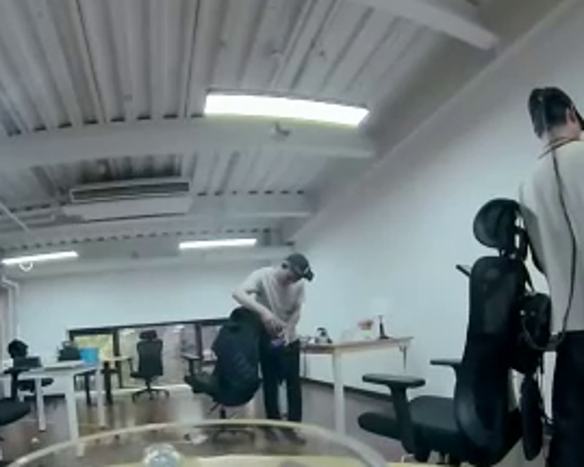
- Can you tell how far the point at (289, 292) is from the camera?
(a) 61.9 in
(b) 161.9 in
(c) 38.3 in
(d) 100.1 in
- d
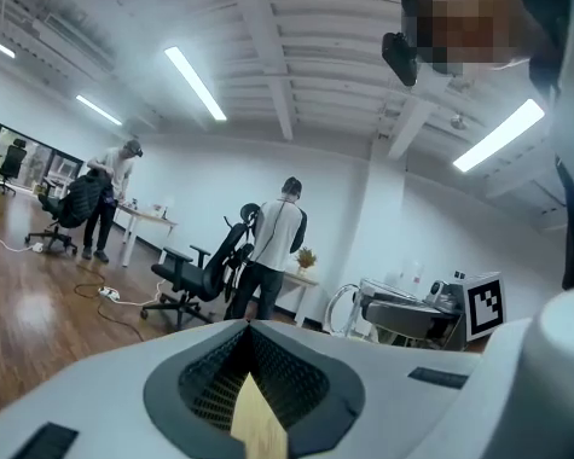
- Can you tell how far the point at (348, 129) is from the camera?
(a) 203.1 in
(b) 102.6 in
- b
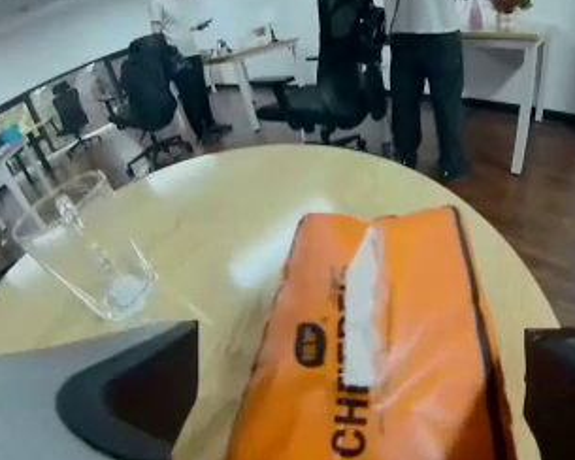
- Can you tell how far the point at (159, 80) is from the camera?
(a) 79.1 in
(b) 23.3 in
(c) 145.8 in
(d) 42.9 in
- a
